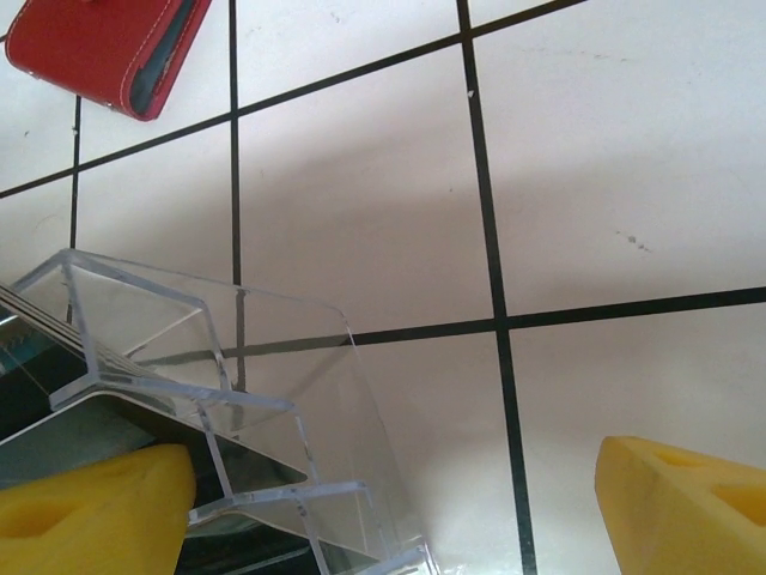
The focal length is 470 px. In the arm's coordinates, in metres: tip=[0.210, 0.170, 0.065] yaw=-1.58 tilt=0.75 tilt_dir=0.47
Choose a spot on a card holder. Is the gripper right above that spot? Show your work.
Card holder: at (109, 46)
Going straight down, the gripper lands at: (466, 436)
Gap right in the picture ≈ -0.149 m
Gap up in the picture ≈ 0.167 m
Picture right, in the arm's axes = (cos(yaw), sin(yaw)) = (cos(-1.58), sin(-1.58)) = (-0.009, -1.000)
Picture up, in the arm's axes = (-sin(yaw), cos(yaw)) = (1.000, -0.009)
Move = gap right × picture right + gap up × picture up = -0.149 × (-0.009, -1.000) + 0.167 × (1.000, -0.009) = (0.168, 0.147) m
New position = tip + move = (0.210, 0.170) + (0.168, 0.147) = (0.378, 0.317) m
Length of the move = √(0.168² + 0.147²) = 0.223 m
Lined up (within 0.02 m)? 0.223 ≥ 0.02, so no
